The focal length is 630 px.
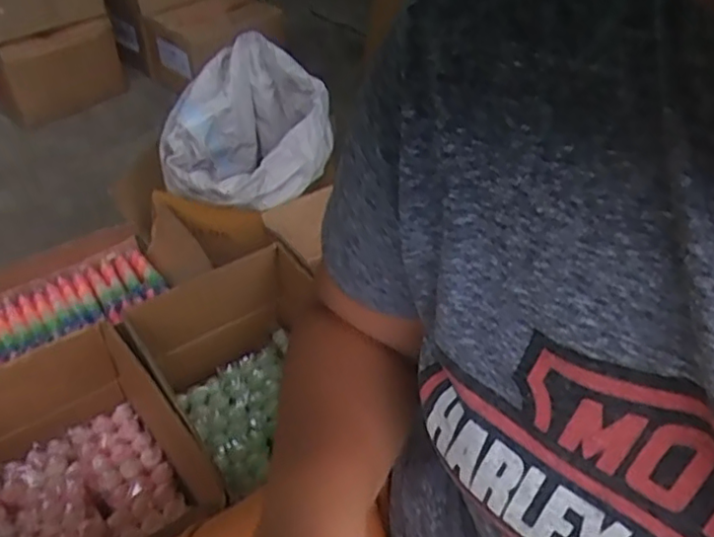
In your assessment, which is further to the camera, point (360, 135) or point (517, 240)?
point (360, 135)

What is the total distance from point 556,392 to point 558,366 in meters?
0.010

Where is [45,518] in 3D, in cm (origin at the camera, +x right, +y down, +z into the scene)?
(-41.6, 33.5, 84.3)

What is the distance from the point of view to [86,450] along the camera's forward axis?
921 mm

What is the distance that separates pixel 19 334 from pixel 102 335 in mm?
208

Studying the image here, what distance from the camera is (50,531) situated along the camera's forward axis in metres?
0.840

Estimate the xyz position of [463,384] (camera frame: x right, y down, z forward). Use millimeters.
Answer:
(45, 50, 270)

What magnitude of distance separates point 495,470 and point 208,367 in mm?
851

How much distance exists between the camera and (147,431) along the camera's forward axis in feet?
3.036

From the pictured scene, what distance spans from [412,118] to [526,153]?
0.049 metres

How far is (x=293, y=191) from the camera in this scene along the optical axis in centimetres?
113.4

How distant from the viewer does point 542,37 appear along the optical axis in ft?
0.730

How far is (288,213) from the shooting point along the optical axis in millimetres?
1098

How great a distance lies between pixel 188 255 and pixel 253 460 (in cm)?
43.5

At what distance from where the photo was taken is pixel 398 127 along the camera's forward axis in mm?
264

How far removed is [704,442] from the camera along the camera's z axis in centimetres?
21.2

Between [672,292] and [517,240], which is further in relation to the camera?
[517,240]

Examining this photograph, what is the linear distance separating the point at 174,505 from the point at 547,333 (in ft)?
2.503

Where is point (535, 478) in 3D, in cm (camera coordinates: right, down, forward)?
(7.2, 8.5, 25.4)

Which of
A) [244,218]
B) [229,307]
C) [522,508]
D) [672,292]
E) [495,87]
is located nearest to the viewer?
[672,292]

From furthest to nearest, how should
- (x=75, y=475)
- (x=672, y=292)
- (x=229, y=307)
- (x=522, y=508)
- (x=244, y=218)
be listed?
1. (x=244, y=218)
2. (x=229, y=307)
3. (x=75, y=475)
4. (x=522, y=508)
5. (x=672, y=292)

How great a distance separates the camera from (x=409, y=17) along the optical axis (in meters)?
0.252

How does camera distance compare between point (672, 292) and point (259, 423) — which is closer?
point (672, 292)
